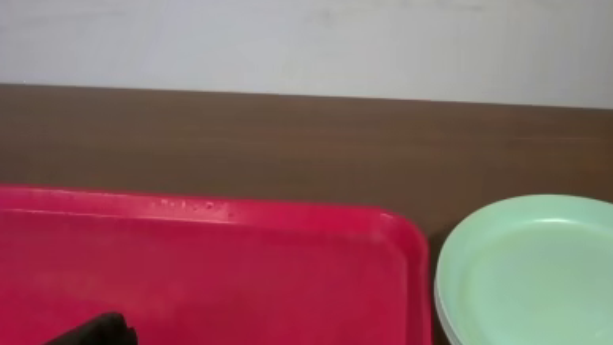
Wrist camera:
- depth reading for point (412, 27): 0.57 m.
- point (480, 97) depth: 0.60 m.
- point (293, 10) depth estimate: 0.58 m.
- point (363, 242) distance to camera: 0.38 m.
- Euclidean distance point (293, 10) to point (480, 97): 0.24 m.
